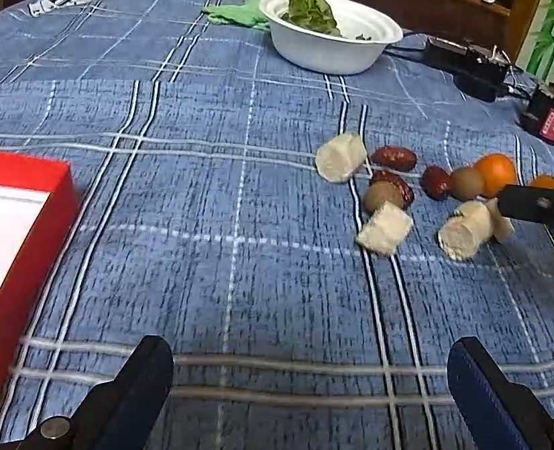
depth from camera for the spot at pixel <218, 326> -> 16.9 cm
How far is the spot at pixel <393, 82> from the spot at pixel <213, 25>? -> 22.8 cm
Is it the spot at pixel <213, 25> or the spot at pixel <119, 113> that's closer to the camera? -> The spot at pixel <119, 113>
